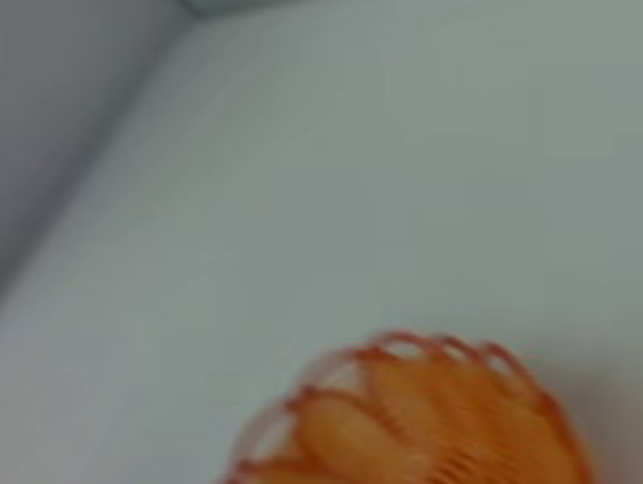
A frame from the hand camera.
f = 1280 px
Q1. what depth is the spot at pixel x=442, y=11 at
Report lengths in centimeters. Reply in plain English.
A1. The spot at pixel x=442, y=11 sits 63.8 cm from the camera.

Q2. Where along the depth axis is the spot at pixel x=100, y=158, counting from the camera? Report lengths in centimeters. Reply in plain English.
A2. The spot at pixel x=100, y=158 sits 87.0 cm from the camera.

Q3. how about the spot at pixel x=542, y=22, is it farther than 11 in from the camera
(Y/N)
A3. Y

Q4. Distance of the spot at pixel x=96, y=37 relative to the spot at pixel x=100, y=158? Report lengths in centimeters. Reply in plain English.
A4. From the spot at pixel x=100, y=158 to the spot at pixel x=96, y=37 it is 8.2 cm.

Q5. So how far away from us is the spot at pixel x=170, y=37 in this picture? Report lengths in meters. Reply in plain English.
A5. The depth of the spot at pixel x=170, y=37 is 0.906 m.

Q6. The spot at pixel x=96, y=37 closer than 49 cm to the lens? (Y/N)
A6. N

